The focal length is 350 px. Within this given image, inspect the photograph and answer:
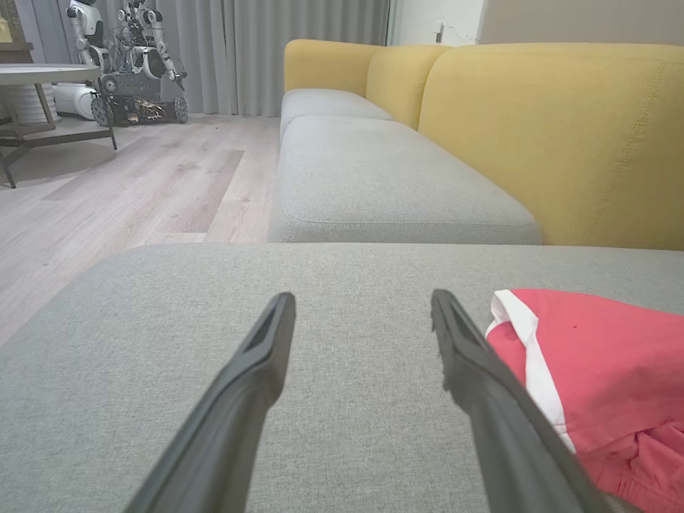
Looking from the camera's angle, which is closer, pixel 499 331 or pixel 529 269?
pixel 499 331

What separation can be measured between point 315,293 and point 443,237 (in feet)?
1.246

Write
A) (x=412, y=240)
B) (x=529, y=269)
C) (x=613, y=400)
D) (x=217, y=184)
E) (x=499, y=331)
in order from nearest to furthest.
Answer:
(x=613, y=400) → (x=499, y=331) → (x=529, y=269) → (x=412, y=240) → (x=217, y=184)

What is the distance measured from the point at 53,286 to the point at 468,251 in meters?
1.095

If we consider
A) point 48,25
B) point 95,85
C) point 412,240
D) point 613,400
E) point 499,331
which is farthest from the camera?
point 48,25

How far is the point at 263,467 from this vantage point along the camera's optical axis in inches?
8.28

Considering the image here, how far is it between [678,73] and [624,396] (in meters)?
0.655

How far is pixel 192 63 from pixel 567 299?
12.646ft

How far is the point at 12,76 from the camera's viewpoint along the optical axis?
146.3 centimetres

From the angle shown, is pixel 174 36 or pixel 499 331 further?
pixel 174 36

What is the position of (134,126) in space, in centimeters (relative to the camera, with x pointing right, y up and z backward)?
(-161.4, 101.4, -279.8)

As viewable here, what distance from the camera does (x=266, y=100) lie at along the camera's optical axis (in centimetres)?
354.5

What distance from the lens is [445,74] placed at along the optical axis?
1.314 m

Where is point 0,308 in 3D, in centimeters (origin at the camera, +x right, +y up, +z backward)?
(-87.2, -13.2, -89.0)

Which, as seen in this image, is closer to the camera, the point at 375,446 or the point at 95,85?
the point at 375,446

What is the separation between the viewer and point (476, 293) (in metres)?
0.369

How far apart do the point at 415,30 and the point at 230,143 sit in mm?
1545

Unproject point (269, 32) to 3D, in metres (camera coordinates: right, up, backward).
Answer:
(-0.659, 2.063, -3.278)

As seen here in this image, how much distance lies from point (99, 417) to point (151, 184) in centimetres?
169.0

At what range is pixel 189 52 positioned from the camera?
3254 millimetres

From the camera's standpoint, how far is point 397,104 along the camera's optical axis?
185.8 cm

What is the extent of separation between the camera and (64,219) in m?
1.331

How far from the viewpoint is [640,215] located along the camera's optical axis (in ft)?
2.074
